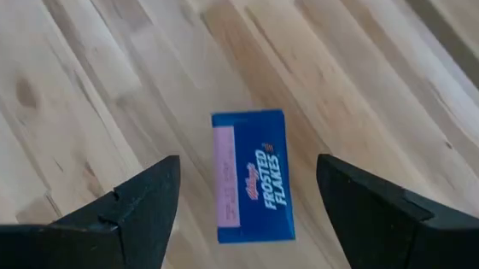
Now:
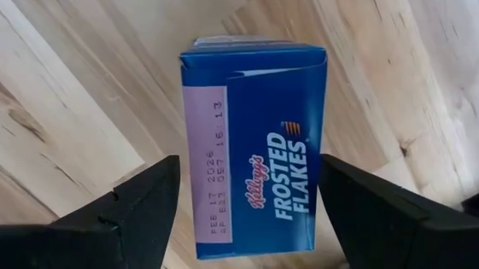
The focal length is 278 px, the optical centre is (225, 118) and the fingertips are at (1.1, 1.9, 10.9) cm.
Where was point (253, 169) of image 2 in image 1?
[249, 172]
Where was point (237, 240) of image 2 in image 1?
[243, 224]
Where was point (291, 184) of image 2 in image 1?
[272, 183]
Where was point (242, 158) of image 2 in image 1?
[243, 165]
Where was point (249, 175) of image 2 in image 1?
[247, 176]
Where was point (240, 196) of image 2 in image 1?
[243, 191]
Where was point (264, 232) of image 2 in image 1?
[259, 218]
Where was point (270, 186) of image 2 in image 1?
[260, 184]
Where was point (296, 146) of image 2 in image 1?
[272, 158]
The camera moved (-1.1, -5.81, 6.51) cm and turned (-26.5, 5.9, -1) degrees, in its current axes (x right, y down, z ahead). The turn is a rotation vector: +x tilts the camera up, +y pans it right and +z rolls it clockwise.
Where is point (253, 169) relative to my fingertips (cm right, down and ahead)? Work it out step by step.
Same point in image 1: (249, 172)
Lens distortion: small
Without the rotation = (249, 172) rotated by (26.5, -5.9, 1) degrees = (220, 41)
Disparity in y = 41 − 169 = -128 px
Pixels from centre = 41 − 118 = -77 px
Depth = (focal length × move down − pixels from centre × move ahead) / disparity = (278 × (-5.81) − (-77) × 6.51) / (-128) = (-1615.18 − (-501.27)) / (-128) = -1113.91 / (-128) = 8.7 cm
Right of the camera = (x − centre x) × depth / focal length = (253 − 225) × 8.7 / 278 = 0.9 cm
Down from the camera = (y − centre y) × depth / focal length = (169 − 118) × 8.7 / 278 = 1.6 cm
From the fingertips = (right, down, depth) − fingertips = (0.9, 1.6, 8.7) − (1.1, 1.9, 10.9) = (-0.2, -0.3, -2.2) cm
Between the fingers? yes
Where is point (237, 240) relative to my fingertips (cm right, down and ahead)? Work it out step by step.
Same point in image 1: (243, 224)
Lens distortion: small
Without the rotation = (243, 224) rotated by (26.5, -5.9, 1) degrees = (213, 90)
Disparity in y = 90 − 240 = -150 px
Pixels from centre = 90 − 118 = -28 px
Depth = (focal length × move down − pixels from centre × move ahead) / disparity = (278 × (-5.81) − (-28) × 6.51) / (-150) = (-1615.18 − (-182.28)) / (-150) = -1432.9 / (-150) = 9.6 cm
Right of the camera = (x − centre x) × depth / focal length = (237 − 225) × 9.6 / 278 = 0.4 cm
Down from the camera = (y − centre y) × depth / focal length = (240 − 118) × 9.6 / 278 = 4.2 cm
From the fingertips = (right, down, depth) − fingertips = (0.4, 4.2, 9.6) − (1.1, 1.9, 10.9) = (-0.7, 2.3, -1.3) cm
Between the fingers? maybe
